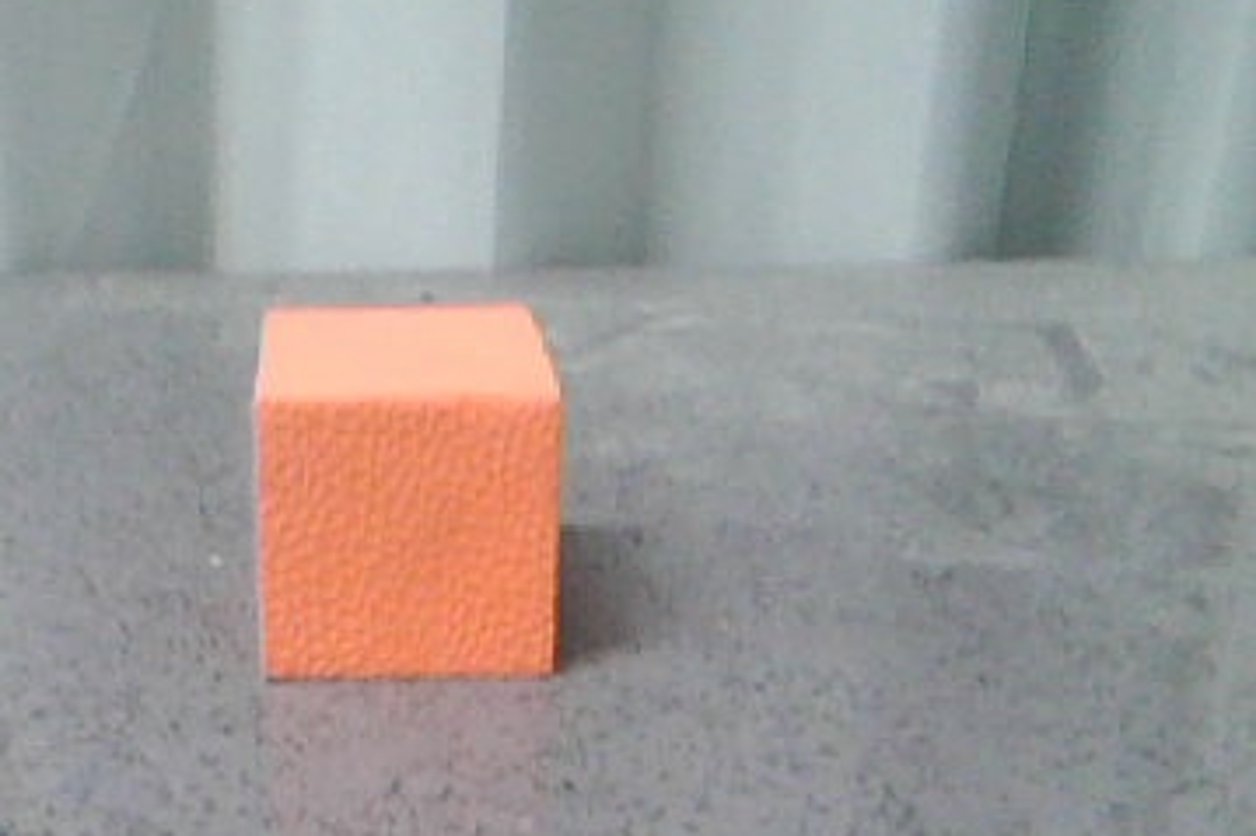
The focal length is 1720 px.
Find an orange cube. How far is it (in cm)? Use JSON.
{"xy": [407, 421], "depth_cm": 32.7}
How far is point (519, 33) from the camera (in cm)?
62.0
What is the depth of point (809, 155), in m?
0.648
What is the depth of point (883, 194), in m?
0.652
